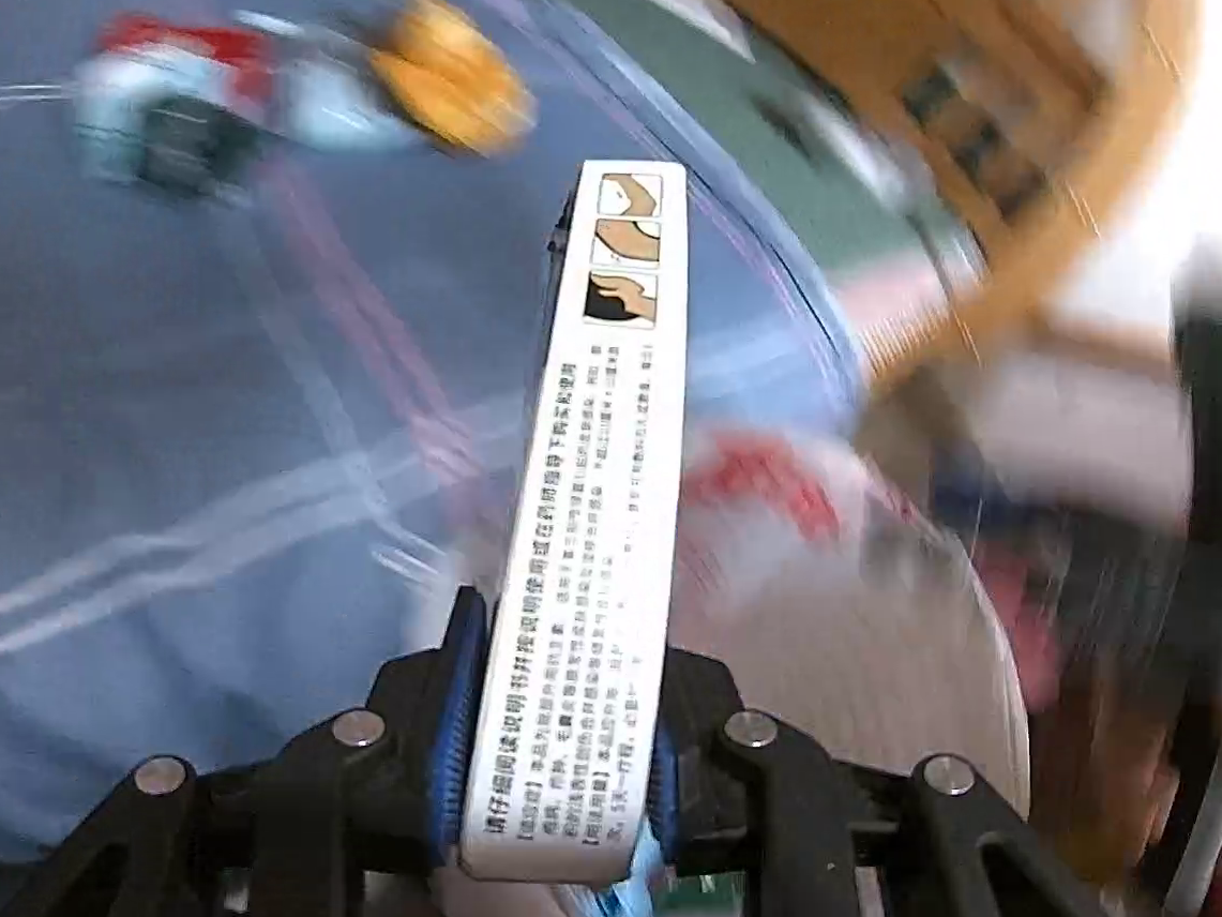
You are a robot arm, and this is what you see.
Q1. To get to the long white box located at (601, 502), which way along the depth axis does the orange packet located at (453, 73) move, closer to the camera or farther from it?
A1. Closer

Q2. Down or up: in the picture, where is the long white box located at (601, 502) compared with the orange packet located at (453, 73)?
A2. Down

